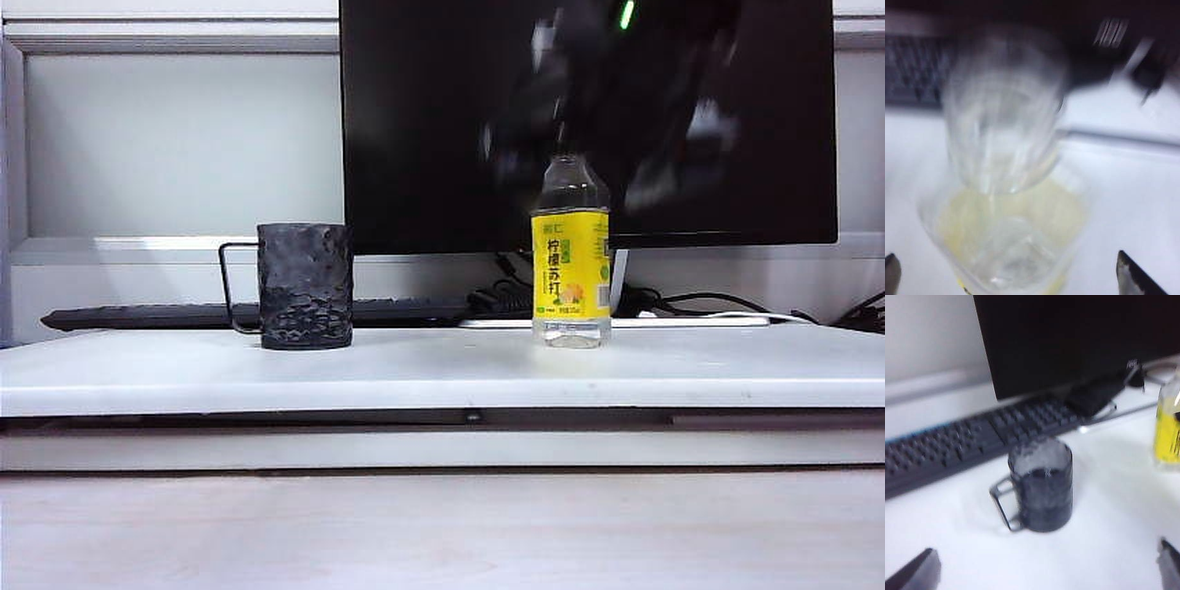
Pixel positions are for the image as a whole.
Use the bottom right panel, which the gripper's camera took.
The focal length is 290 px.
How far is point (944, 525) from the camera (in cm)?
38.7
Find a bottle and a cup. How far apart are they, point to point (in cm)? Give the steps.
Bottle: pixel (1177, 426), depth ≈ 39.6 cm
Cup: pixel (1041, 484), depth ≈ 32.1 cm
Gap across the image ≈ 18.7 cm
Depth gap = 39.6 - 32.1 = 7.5 cm
Total distance = √(gap across the image² + depth gap²) = √(18.7² + 7.5²) = 20.1 cm
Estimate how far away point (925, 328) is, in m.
0.475
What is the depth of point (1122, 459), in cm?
48.4
